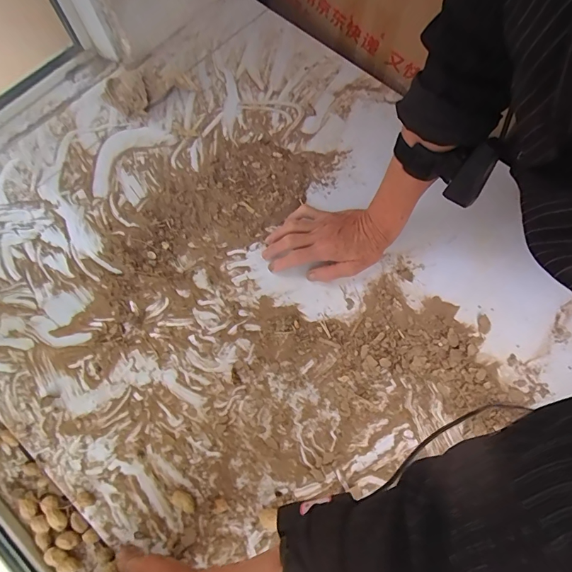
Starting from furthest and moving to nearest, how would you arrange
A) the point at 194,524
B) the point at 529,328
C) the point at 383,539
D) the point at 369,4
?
the point at 369,4 > the point at 529,328 > the point at 194,524 > the point at 383,539

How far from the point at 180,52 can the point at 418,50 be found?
0.362 meters

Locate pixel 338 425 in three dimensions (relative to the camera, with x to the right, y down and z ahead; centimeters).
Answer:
(6.0, 15.9, 45.0)

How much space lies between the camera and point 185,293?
50.2cm

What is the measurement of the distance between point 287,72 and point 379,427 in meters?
0.532

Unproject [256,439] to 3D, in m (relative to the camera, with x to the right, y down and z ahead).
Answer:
(-0.033, 0.173, 0.447)

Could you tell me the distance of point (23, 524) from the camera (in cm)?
42.2

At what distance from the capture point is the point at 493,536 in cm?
18.7

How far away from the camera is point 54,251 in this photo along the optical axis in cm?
51.9

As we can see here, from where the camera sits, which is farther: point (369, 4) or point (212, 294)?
point (369, 4)

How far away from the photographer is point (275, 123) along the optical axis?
0.585 meters

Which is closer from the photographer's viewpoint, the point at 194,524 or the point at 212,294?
the point at 194,524

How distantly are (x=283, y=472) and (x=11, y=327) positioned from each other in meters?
0.366

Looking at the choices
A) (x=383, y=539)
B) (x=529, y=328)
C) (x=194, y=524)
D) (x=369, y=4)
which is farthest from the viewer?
(x=369, y=4)

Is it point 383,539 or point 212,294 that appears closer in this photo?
point 383,539

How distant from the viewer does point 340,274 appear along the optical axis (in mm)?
489

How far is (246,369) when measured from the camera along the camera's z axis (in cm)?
47.2

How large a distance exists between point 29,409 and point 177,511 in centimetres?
20.3

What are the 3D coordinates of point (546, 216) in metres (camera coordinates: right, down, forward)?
(0.158, -0.042, 0.234)

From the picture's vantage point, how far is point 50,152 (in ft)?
1.856

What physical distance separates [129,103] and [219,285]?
304 millimetres

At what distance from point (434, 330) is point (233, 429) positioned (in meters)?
0.266

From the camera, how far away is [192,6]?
2.067 feet
